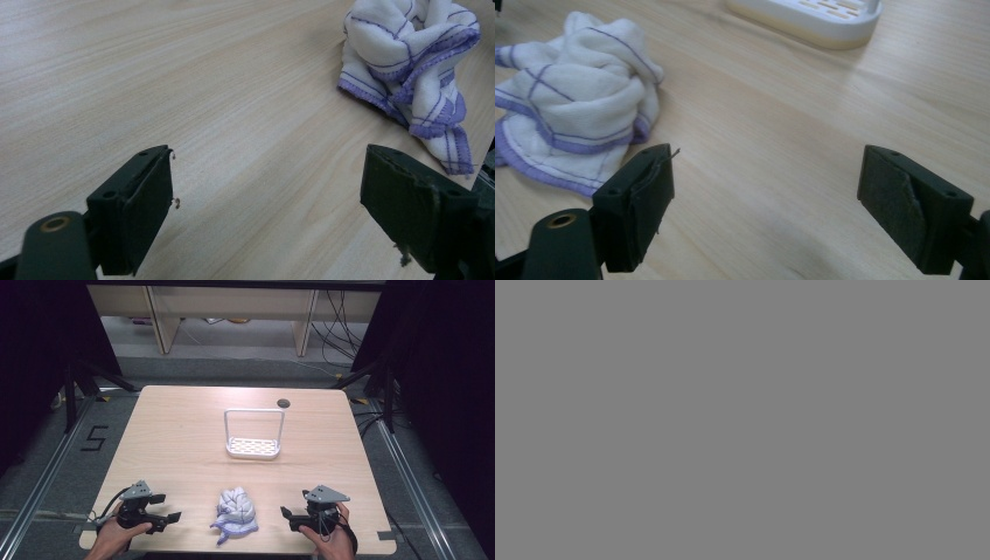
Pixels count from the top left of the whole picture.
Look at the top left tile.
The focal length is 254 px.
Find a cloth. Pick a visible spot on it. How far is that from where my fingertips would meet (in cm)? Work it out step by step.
Where the fingertips would meet: at (269, 156), depth ≈ 11.4 cm
Cloth: at (411, 65), depth ≈ 16.5 cm
Ahead = object depth - fingertip depth = 16.5 - 11.4 = 5.1 cm
Right of the fingertips ≈ 9.8 cm
Down from the fingertips ≈ -5.7 cm
Straight-line distance = √(ahead² + right² + down²) = √(5.1² + 9.8² + (-5.7)²) = 12.4 cm
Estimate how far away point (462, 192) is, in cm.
6.0
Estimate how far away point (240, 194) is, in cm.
13.0
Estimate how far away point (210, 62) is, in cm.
17.3
